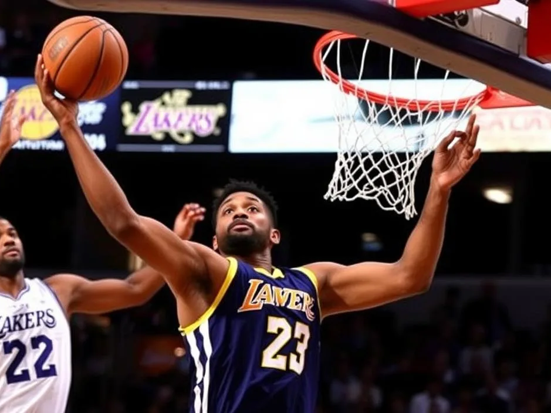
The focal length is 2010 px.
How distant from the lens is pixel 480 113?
1387 centimetres

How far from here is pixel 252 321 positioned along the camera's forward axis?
230 inches

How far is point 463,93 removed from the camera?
7647mm

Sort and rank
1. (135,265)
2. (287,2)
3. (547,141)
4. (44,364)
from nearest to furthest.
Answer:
(287,2), (44,364), (547,141), (135,265)

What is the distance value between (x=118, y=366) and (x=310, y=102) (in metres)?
3.34

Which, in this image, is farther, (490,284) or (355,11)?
(490,284)

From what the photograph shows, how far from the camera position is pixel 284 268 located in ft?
20.9

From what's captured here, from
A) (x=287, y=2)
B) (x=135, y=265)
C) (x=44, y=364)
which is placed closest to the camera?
(x=287, y=2)

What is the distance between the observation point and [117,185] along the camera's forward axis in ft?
18.3

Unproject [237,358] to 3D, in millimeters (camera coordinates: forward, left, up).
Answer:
(5759, 108, -436)

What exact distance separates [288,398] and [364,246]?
12155 millimetres

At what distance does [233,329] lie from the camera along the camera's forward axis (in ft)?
19.1

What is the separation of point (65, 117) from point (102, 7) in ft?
1.44

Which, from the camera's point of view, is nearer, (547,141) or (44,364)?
(44,364)

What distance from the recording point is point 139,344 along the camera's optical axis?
17.4m

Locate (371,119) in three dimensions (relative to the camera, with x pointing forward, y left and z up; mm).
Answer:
(7311, -350, 315)

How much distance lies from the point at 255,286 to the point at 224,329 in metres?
0.19

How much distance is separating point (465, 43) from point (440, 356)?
8.73 m

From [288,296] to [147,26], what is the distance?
500 inches

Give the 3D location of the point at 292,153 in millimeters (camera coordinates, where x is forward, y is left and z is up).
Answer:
(15288, -129, 404)

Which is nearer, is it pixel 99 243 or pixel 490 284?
pixel 490 284

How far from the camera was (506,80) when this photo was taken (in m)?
6.33

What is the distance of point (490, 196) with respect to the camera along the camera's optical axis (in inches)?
689
